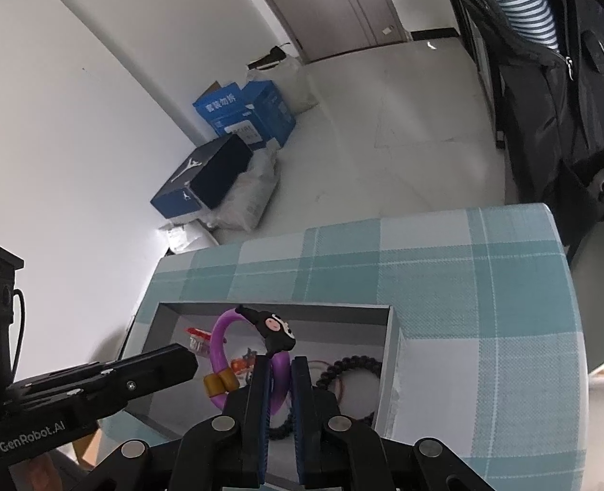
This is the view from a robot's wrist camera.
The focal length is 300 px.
- Camera distance of pixel 125,429, in millimetres? A rough figure will do. Number only.
= 227
- Given pixel 486,475 and pixel 94,157, return the one farther from the camera.
= pixel 94,157
- How far away does pixel 450,235 sit from the point where this was shot, in millimetres? A rough figure will do. Number only.
= 208
